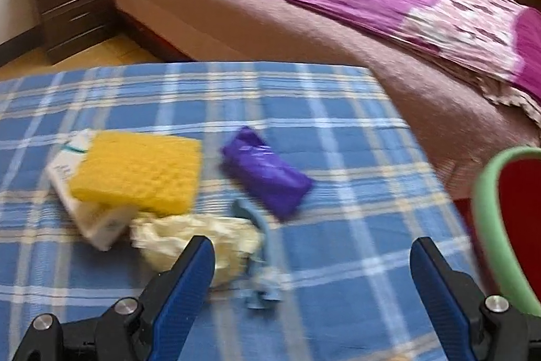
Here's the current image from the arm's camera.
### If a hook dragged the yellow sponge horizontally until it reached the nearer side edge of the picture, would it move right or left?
left

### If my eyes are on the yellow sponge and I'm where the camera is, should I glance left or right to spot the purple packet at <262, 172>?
right

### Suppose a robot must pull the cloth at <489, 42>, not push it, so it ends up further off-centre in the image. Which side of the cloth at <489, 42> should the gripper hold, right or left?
right

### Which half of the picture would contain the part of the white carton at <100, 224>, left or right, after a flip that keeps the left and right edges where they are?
left

